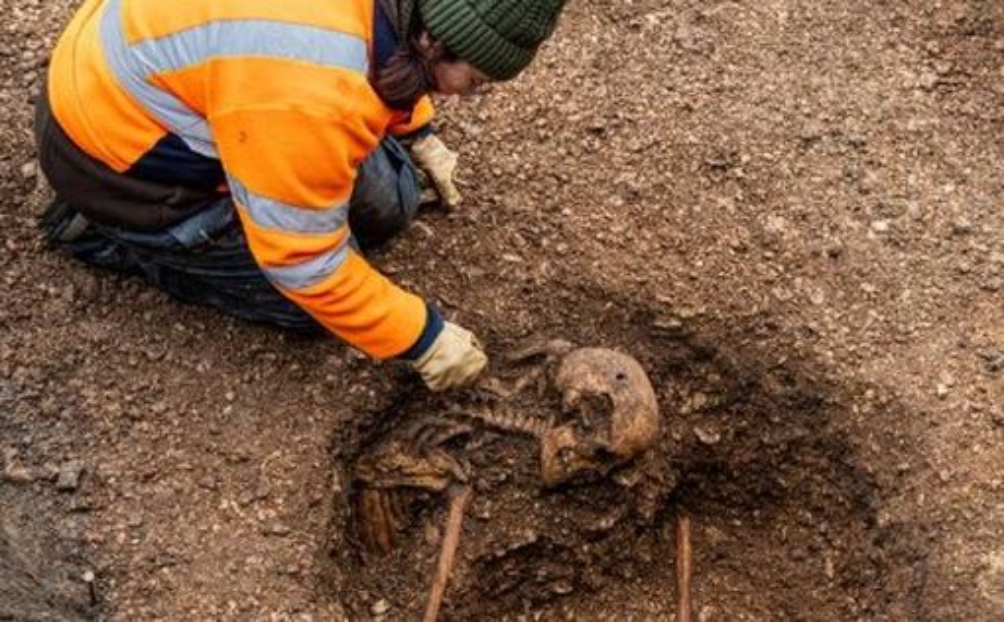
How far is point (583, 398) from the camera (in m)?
3.504
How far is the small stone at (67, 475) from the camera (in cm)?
347.3
